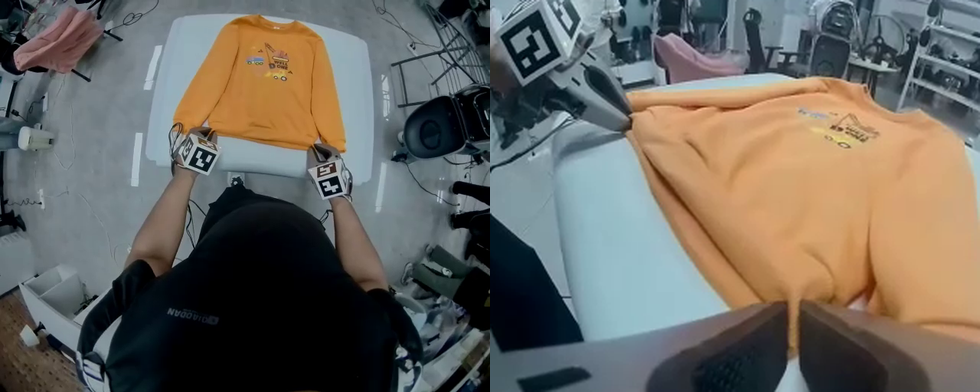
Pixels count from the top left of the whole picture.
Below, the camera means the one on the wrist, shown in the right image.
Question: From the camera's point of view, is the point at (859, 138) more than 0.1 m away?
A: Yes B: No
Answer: A

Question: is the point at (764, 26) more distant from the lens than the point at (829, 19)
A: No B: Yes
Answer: B

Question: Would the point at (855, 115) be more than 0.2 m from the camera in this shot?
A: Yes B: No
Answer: A

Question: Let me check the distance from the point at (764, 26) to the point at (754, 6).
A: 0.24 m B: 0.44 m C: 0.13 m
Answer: B

